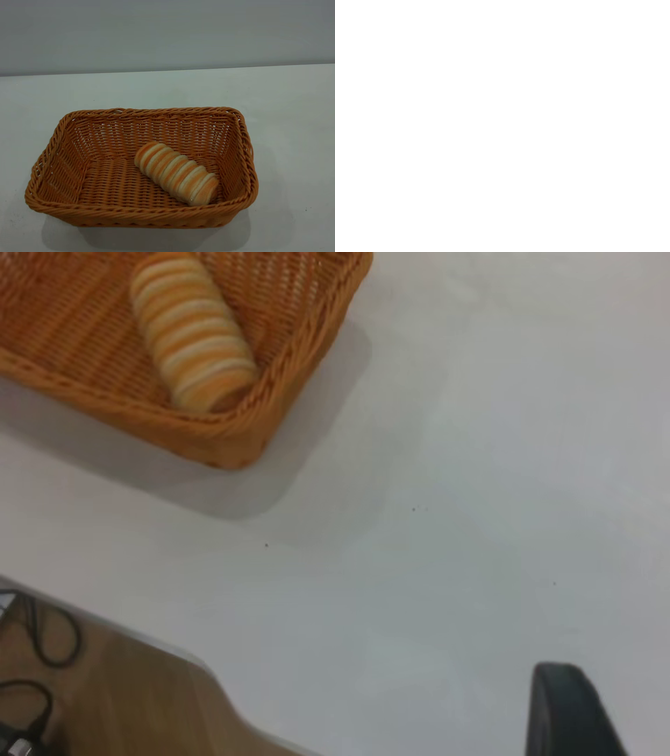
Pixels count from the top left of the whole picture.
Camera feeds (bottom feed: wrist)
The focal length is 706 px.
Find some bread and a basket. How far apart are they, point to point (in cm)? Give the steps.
Bread: at (192, 334), depth ≈ 47.5 cm
Basket: at (296, 357), depth ≈ 42.6 cm
Gap across the image ≈ 7.9 cm
Depth gap = 47.5 − 42.6 = 4.9 cm
Distance = √(gap across the image² + depth gap²) = √(7.9² + 4.9²) = 9.3 cm
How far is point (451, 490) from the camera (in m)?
0.496
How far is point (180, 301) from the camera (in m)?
0.488
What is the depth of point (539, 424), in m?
0.527
